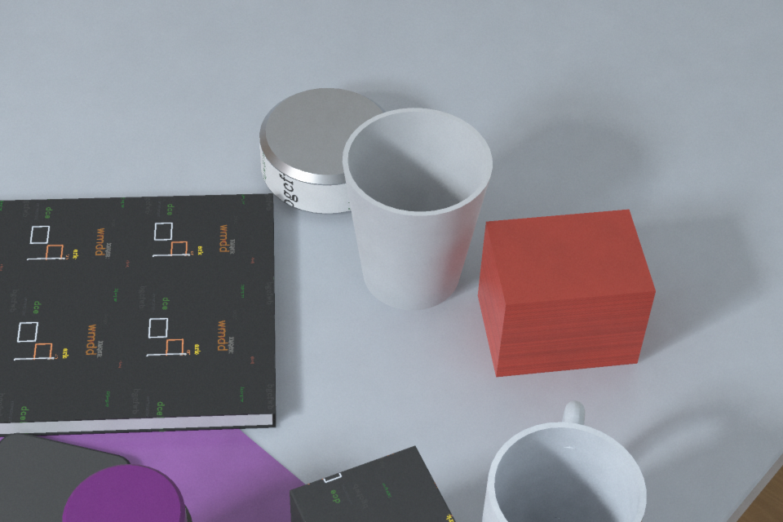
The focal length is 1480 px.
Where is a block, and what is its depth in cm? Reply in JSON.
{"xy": [564, 292], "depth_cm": 80.2}
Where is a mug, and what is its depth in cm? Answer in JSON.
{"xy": [564, 475], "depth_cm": 73.3}
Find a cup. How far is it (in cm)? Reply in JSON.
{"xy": [420, 180], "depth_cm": 87.9}
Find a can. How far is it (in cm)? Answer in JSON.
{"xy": [311, 147], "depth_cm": 91.2}
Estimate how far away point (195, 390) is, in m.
0.816
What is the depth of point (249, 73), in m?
1.005
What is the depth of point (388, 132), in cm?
85.1
